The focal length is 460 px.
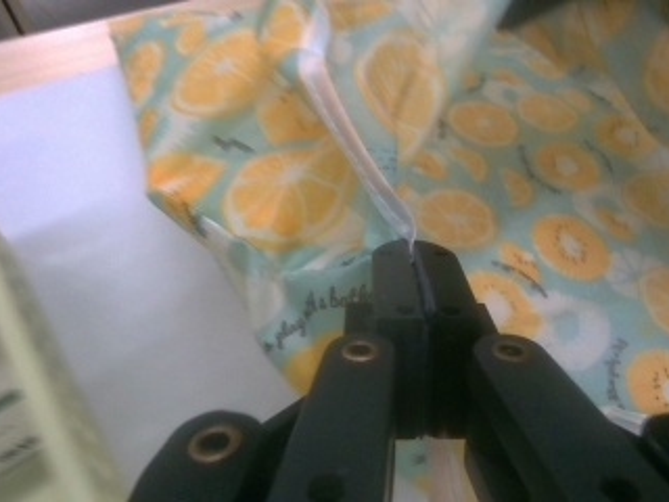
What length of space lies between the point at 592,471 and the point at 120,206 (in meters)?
0.260

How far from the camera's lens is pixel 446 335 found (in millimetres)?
80

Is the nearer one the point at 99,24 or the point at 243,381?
the point at 243,381

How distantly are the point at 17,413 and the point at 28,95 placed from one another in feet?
0.785

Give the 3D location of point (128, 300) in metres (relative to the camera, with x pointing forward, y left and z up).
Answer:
(0.224, 0.098, -0.024)

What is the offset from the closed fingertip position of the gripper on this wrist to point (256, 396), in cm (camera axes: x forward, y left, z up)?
(8.3, 5.1, -5.4)

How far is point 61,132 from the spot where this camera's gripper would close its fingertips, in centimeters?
26.8

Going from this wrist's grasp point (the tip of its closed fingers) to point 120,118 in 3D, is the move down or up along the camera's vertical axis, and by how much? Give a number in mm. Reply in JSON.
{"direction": "up", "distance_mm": 93}

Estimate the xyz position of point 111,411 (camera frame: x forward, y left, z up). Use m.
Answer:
(0.191, 0.090, -0.065)

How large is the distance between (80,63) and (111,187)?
16.7cm

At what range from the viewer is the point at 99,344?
0.210m

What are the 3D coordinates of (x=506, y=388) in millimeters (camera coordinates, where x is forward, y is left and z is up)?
(62, -24, -19)

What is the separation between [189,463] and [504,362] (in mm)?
46

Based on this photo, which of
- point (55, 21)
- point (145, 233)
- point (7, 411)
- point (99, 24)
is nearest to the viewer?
point (7, 411)

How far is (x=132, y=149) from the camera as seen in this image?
0.931ft

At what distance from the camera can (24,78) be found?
1.147 feet

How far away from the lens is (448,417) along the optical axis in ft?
0.264

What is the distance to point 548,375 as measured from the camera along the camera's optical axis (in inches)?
2.50

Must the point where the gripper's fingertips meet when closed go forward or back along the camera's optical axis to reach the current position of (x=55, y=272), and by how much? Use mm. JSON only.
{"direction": "forward", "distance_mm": 119}

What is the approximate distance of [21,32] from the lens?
126.6 cm

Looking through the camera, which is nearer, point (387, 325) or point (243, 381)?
point (387, 325)

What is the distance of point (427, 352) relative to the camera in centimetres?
8.0

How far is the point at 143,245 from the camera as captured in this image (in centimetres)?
24.3

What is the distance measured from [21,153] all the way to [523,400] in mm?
311

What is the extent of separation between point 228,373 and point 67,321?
0.264 ft

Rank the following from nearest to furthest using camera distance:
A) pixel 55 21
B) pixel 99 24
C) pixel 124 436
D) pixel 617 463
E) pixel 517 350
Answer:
1. pixel 617 463
2. pixel 517 350
3. pixel 124 436
4. pixel 99 24
5. pixel 55 21

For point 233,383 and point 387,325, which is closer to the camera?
point 387,325
